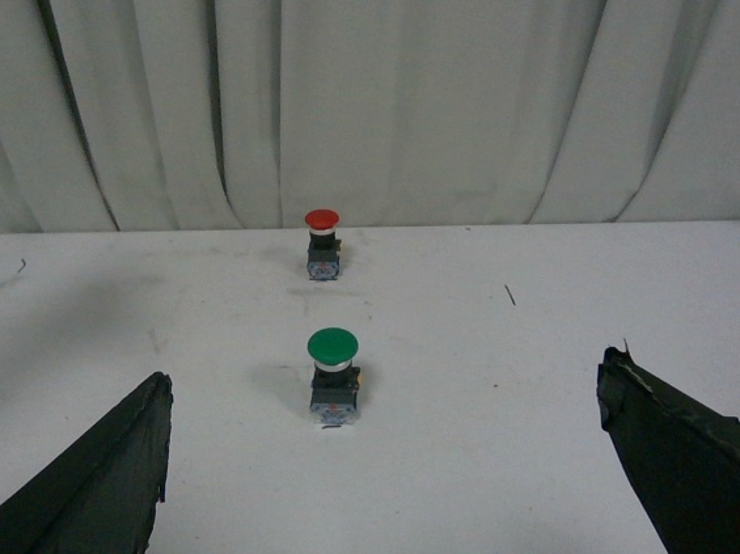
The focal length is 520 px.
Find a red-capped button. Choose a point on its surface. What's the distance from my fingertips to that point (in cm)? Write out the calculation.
Where the fingertips would meet: at (362, 374), depth ≈ 10.0 cm
Red-capped button: at (318, 219), depth ≈ 56.8 cm
Forward = object depth - fingertip depth = 56.8 - 10.0 = 46.8 cm
Right of the fingertips ≈ -1.1 cm
Down from the fingertips ≈ -6.4 cm
Total distance = √(forward² + right² + down²) = √(46.8² + (-1.1)² + (-6.4)²) = 47.2 cm
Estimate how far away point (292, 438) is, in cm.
40.9
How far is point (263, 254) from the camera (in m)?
0.65
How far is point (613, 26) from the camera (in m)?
0.53
